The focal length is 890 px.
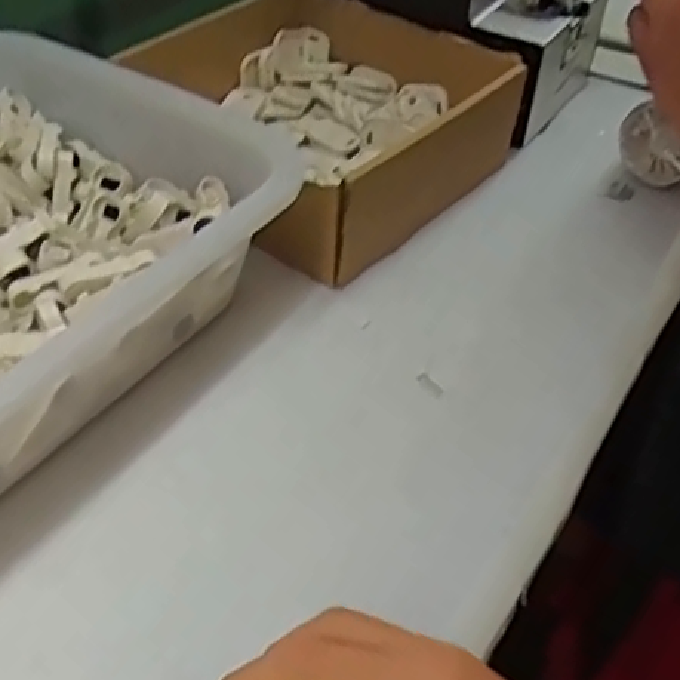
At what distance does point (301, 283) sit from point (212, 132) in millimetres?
96

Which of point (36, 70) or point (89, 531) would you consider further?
point (36, 70)

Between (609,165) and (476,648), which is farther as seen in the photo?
(609,165)

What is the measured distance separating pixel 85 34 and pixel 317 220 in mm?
675

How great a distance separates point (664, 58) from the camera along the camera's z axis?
0.470 metres

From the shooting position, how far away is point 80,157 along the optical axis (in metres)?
0.510

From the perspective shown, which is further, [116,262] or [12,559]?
[116,262]

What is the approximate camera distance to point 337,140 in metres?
0.601

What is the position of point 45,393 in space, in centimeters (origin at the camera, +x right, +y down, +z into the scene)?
(-12.4, 2.3, 36.9)

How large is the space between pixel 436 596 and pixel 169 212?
0.240 meters

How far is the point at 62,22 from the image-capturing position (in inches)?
38.59

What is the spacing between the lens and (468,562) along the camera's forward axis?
38.1 centimetres

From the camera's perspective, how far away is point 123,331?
393 mm

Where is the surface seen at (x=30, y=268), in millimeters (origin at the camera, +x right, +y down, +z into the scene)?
(-154, -35, 435)

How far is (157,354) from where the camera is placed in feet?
1.398

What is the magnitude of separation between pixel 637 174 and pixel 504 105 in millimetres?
109

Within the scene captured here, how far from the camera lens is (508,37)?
1.873ft

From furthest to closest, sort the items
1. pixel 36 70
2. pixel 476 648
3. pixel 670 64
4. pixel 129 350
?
pixel 36 70, pixel 670 64, pixel 129 350, pixel 476 648

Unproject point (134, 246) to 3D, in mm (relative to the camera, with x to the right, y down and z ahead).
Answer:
(-105, -47, 447)

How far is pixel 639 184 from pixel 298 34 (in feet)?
0.863

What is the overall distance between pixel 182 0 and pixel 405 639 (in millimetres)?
1131

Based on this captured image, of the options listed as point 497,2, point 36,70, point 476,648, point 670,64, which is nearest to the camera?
point 476,648

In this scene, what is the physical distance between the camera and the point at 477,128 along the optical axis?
21.37 inches
